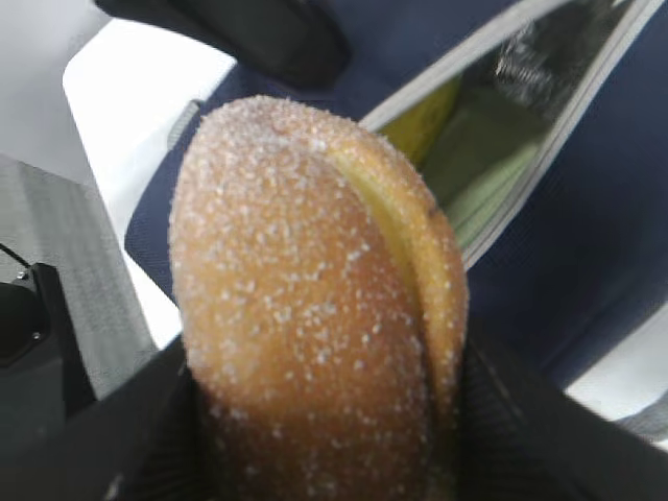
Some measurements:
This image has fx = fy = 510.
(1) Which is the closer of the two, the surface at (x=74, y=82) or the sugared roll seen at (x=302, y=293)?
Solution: The sugared roll seen at (x=302, y=293).
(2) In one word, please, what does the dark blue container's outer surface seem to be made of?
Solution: Fabric
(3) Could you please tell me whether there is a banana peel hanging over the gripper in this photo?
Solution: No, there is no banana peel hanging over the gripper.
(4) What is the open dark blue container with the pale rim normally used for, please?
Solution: It is normally used for holding and storing things.
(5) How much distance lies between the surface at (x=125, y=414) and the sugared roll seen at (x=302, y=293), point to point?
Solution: 1.2 inches.
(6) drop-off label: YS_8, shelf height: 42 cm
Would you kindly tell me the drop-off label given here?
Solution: The drop-off label is YS_8.
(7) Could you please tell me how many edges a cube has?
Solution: A cube has twelve edges.
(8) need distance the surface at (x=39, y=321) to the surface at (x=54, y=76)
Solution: 15.4 inches.
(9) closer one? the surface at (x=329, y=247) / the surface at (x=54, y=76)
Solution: The surface at (x=329, y=247).
